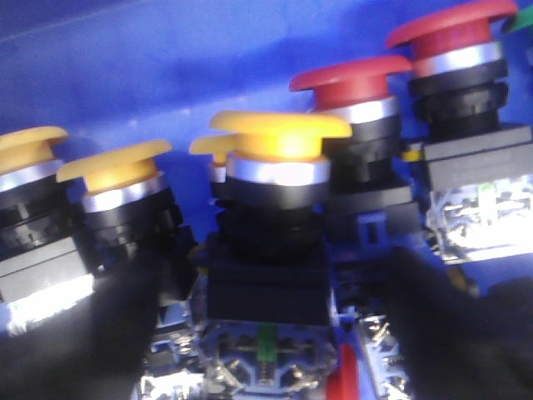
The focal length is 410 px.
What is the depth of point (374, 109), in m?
0.122
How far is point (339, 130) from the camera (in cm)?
10.2
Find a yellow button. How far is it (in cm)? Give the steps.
Location: (122, 167)
Edge pixels: (111, 150), (120, 187)
Apparent size = √((120 − 111)² + (187 − 150)²) = 38 px
True size ≈ 1.2 cm
Distance = focal length × true size / apparent size = 410 × 1.2 / 38 = 12.9 cm
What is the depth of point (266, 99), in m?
0.159
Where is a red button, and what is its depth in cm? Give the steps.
Location: (354, 82)
Edge pixels: (347, 63), (356, 103)
Apparent size = √((356 − 347)² + (103 − 63)²) = 41 px
True size ≈ 1.2 cm
Distance = focal length × true size / apparent size = 410 × 1.2 / 41 = 12.0 cm
